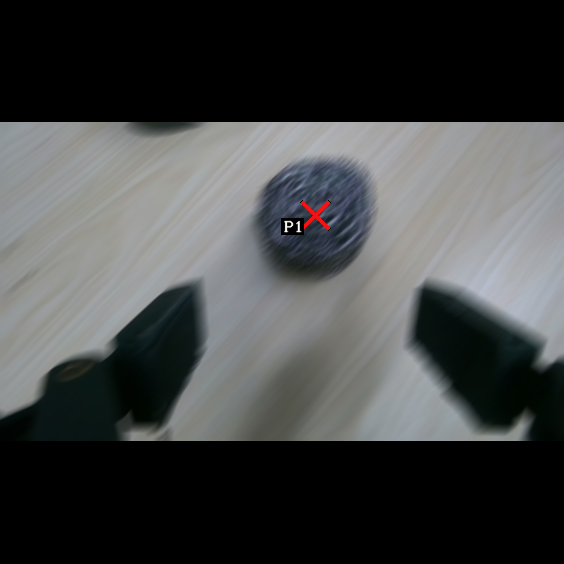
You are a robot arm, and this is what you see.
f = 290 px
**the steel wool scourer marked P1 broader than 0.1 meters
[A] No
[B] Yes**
[A]

